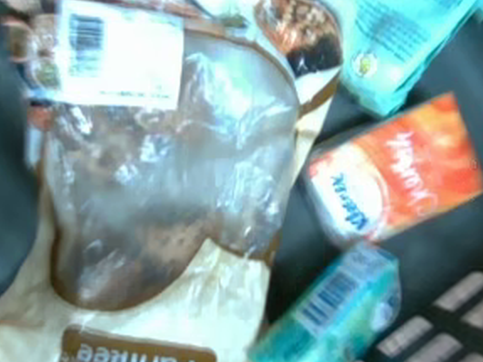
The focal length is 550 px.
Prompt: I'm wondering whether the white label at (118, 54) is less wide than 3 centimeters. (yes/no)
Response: No.

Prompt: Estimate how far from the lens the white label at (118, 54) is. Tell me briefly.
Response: Relative to the camera, the white label at (118, 54) sits at a depth of 22.1 centimeters.

